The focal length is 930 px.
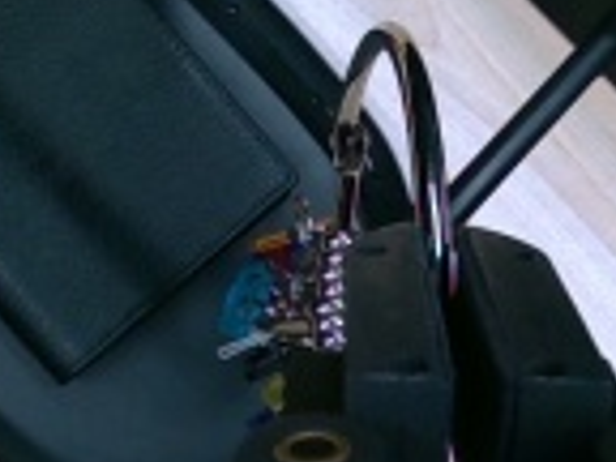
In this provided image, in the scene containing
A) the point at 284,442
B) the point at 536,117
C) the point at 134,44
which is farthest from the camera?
the point at 134,44

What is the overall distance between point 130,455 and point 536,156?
169mm

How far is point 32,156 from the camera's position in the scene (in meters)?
0.279

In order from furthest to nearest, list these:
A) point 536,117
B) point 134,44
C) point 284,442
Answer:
point 134,44 > point 536,117 > point 284,442

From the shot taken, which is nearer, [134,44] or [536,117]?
[536,117]

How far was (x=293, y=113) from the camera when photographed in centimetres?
30.6

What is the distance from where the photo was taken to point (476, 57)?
324 mm

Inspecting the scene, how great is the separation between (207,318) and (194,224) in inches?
1.35

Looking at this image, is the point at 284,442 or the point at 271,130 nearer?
the point at 284,442

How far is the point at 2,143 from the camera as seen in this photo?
277mm

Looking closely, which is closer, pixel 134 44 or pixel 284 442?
pixel 284 442

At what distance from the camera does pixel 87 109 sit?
28.2 cm

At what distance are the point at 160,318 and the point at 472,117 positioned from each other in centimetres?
12.6

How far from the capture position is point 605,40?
0.132 meters

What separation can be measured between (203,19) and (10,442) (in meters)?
0.146

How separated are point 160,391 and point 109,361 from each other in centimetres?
1.9

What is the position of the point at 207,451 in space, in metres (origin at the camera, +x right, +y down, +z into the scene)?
(-0.032, 0.070, 0.295)

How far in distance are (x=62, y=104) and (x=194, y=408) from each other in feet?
0.333

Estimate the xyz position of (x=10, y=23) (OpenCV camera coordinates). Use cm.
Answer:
(-8.6, -6.0, 27.9)

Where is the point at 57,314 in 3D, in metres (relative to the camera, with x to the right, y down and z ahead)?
(-0.072, 0.025, 0.274)

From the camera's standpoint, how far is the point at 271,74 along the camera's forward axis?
30.7cm

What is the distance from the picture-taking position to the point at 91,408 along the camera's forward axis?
29.2 centimetres

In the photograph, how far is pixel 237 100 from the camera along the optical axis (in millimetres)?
293
